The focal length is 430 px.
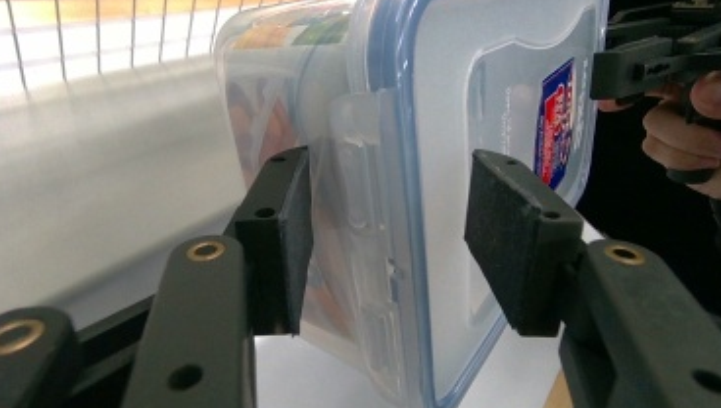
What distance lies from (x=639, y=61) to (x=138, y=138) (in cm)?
31.4

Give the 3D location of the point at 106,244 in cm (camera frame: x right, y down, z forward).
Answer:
(-15.2, 2.4, 25.5)

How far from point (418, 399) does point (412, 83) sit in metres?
0.100

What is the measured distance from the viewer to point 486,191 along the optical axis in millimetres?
100

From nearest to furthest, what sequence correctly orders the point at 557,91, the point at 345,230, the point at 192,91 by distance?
the point at 345,230, the point at 557,91, the point at 192,91

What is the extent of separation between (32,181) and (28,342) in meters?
0.252

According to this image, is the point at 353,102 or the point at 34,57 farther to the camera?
the point at 34,57

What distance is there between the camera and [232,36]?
15.6 centimetres

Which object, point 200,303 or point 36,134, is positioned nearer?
point 200,303

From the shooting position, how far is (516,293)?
0.086 meters

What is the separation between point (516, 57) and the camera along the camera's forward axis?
0.170 m

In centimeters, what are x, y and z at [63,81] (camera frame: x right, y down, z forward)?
(-21.8, -9.0, 30.9)

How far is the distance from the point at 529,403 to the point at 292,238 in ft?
1.056

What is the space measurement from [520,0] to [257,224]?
0.141 meters

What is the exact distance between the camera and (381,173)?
0.354ft

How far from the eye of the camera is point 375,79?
0.321 feet

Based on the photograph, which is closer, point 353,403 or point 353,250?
point 353,250

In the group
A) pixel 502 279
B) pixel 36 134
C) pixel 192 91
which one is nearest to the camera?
pixel 502 279

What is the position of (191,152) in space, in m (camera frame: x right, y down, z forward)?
(-0.128, -0.039, 0.320)

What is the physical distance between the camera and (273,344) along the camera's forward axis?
10.91 inches

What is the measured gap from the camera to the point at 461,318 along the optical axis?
16.1 centimetres

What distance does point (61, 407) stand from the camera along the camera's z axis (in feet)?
0.200

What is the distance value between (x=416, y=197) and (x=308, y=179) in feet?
0.095
